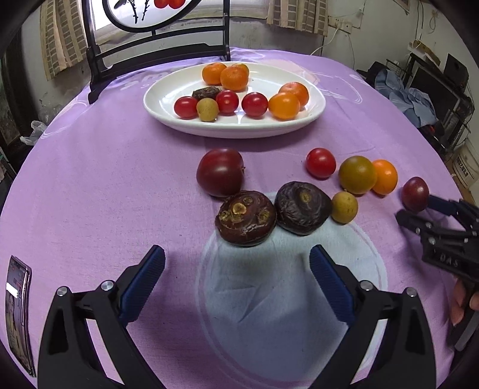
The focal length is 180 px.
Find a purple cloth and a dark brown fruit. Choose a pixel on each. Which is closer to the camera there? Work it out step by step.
Purple cloth: pixel (107, 187), depth ≈ 15.7 cm
Dark brown fruit: pixel (245, 220), depth ≈ 12.1 cm
Compare the depths: 12.1 < 15.7
Closer: dark brown fruit
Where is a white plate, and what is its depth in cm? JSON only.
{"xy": [266, 79], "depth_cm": 29.1}
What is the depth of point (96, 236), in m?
0.13
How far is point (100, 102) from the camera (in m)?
0.27
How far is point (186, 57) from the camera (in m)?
0.34
